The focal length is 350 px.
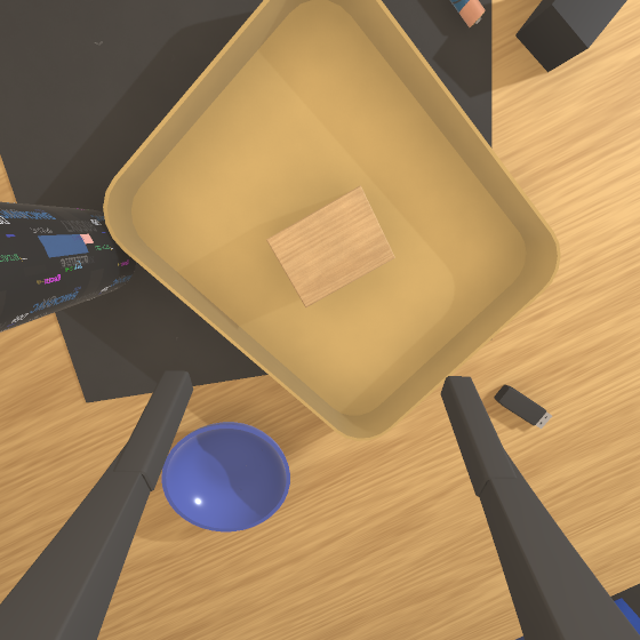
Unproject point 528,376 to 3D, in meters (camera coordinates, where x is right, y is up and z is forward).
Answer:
(0.168, -0.046, 0.283)

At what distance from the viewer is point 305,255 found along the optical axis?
0.207 m

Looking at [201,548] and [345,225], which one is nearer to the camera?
[345,225]

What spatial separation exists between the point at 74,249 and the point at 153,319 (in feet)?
0.285

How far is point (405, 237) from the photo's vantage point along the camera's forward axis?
0.241 metres

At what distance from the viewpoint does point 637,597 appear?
1.477 metres

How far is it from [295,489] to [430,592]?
0.585ft

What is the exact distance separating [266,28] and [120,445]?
0.295 m

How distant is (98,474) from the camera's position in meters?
0.273

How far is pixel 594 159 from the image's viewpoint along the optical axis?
24.3 centimetres

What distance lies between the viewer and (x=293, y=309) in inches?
9.75

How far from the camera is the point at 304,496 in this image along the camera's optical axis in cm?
29.4

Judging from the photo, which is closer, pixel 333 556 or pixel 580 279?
pixel 580 279

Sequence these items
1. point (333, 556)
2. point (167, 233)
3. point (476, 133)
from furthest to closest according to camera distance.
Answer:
point (333, 556) → point (167, 233) → point (476, 133)

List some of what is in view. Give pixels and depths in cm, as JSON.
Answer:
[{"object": "tray", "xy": [303, 149], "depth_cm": 22.2}, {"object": "bowl", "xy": [226, 477], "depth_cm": 27.8}, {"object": "can", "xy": [55, 261], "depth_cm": 14.9}, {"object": "block", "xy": [332, 247], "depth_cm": 20.7}, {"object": "plug", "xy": [522, 406], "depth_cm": 27.9}]

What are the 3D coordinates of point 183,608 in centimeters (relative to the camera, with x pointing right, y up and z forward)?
(-12.3, -25.9, 31.4)

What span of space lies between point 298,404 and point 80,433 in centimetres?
16.5

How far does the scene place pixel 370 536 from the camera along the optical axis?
1.020ft
